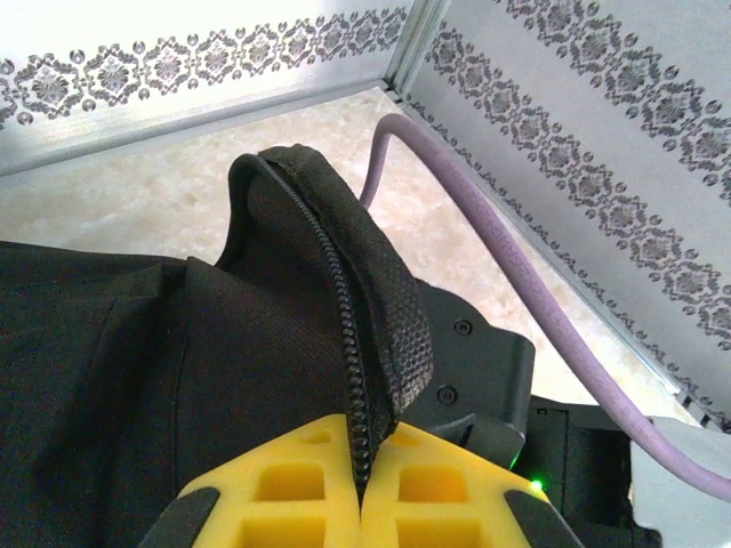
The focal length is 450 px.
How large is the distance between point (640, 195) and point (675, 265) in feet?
0.337

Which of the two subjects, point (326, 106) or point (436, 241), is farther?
point (326, 106)

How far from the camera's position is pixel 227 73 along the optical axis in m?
0.552

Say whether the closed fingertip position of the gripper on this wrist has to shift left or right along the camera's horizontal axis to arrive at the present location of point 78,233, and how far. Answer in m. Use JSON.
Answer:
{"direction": "left", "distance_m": 0.275}

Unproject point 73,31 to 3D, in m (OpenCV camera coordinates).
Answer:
(-0.259, -0.224, 0.404)

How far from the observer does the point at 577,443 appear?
0.191 metres

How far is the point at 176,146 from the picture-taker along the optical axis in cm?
52.9

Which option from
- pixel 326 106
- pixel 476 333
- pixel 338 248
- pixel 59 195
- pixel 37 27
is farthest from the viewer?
pixel 326 106

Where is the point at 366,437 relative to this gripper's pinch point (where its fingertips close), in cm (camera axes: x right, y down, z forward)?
(0.1, -0.8, -2.1)

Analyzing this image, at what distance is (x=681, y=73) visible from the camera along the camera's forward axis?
495 mm

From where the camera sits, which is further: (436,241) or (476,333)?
(436,241)

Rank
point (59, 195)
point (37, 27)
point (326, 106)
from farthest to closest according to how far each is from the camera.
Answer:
point (326, 106) → point (59, 195) → point (37, 27)

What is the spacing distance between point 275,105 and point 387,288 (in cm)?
60.9

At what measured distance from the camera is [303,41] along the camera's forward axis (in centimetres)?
59.2

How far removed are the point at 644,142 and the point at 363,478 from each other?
62.9 centimetres

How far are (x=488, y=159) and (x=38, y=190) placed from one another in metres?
0.608

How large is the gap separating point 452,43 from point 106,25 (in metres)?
0.480

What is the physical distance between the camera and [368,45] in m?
0.680

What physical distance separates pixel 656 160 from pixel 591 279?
0.197 meters

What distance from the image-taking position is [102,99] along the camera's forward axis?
471 mm

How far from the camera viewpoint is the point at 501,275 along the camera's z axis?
1.911 ft

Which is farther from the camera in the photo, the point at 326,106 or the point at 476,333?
the point at 326,106

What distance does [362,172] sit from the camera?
0.602 metres

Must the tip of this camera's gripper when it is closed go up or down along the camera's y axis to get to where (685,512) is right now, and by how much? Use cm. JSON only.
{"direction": "down", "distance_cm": 5.0}

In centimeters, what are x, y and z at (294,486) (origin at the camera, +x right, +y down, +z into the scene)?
(-1.0, 3.4, 7.3)

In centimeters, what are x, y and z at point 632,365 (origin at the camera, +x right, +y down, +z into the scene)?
(35.1, 11.3, 57.0)

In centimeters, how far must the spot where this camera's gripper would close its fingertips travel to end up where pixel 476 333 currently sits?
7.2
